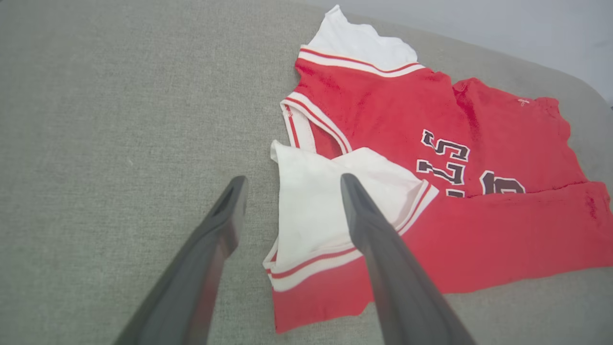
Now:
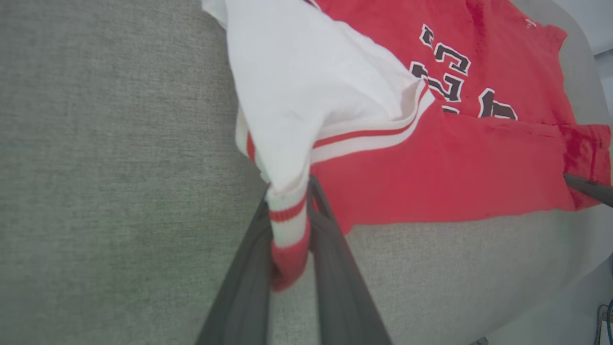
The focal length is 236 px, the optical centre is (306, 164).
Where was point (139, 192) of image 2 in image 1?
[239, 267]
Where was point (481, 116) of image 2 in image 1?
[485, 193]
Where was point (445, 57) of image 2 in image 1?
[445, 149]
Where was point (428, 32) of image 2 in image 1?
[428, 135]
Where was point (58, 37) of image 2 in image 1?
[194, 172]
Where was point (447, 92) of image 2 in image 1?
[452, 176]
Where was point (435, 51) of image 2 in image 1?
[436, 147]
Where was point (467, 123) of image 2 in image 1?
[470, 205]
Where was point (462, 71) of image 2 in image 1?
[463, 158]
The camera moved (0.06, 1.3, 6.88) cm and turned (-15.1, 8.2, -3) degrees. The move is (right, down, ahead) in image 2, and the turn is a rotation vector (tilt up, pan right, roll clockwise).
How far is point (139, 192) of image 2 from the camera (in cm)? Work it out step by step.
In image 1: (239, 267)
Lens distortion: small
Corrected for the turn = (239, 267) rotated by (15.1, -8.2, 3) degrees = (203, 198)
Shift in x = 203 - 139 = 64 px
Pixels from centre = 203 - 306 = -103 px
Depth = (focal length * move right - pixels from centre * move ahead) / shift = (236 * 0.06 - (-103) * 6.88) / 64 = (14.16 - (-708.64)) / 64 = 722.8 / 64 = 11.3 cm
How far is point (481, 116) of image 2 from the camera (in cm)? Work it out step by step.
In image 1: (485, 193)
Lens distortion: small
Corrected for the turn = (485, 193) rotated by (15.1, -8.2, 3) degrees = (436, 138)
Shift in x = 436 - 481 = -45 px
Pixels from centre = 436 - 306 = 130 px
Depth = (focal length * move right - pixels from centre * move ahead) / shift = (236 * 0.06 - 130 * 6.88) / (-45) = (14.16 - 894.4) / (-45) = -880.24 / (-45) = 19.6 cm
